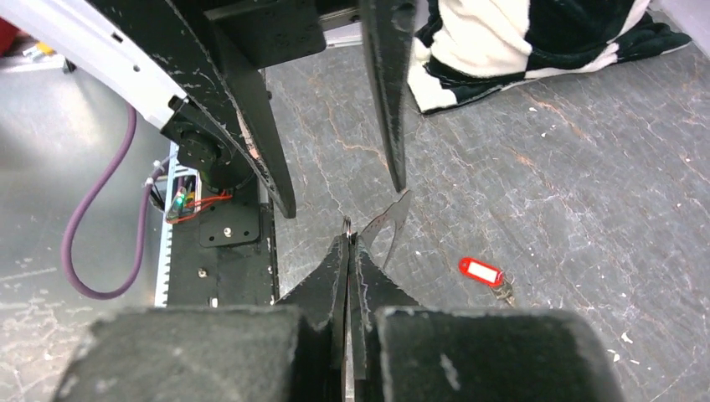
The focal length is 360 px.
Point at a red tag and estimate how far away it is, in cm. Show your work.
Location: (476, 270)
Edges: (460, 263), (502, 281)
Apparent size = √((502 - 460)² + (281 - 263)²) = 46 px
Real size ≈ 4.8 cm
Depth = focal length × real size / apparent size = 360 × 4.8 / 46 = 37.6 cm
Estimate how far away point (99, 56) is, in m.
0.30
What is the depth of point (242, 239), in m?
0.41
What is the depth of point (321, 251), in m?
0.42
